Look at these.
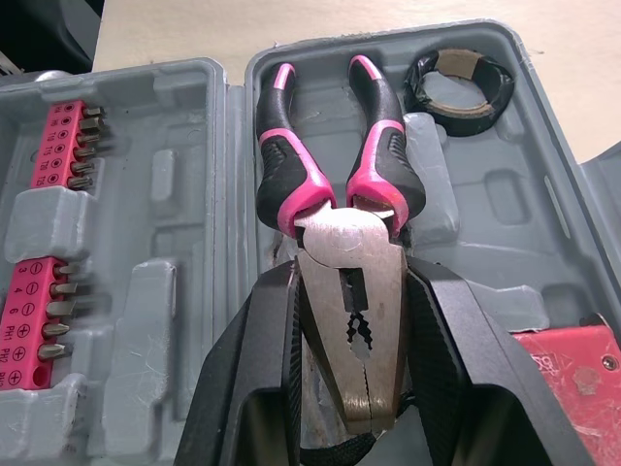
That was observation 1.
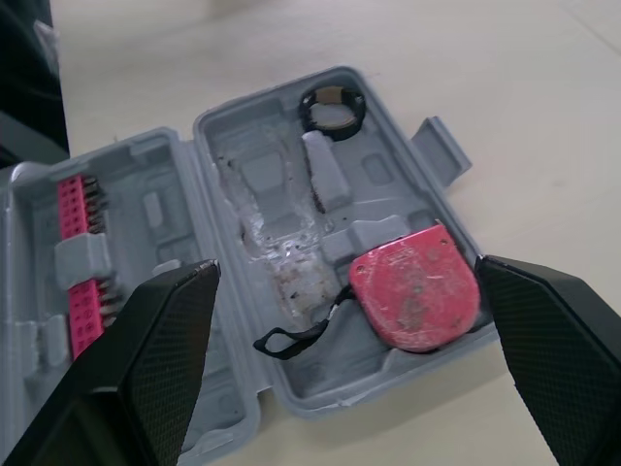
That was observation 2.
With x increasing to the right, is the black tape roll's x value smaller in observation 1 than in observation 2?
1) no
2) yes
1) no
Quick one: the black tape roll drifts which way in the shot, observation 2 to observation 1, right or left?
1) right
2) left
1) right
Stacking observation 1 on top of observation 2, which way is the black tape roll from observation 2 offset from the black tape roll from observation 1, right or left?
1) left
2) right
1) left
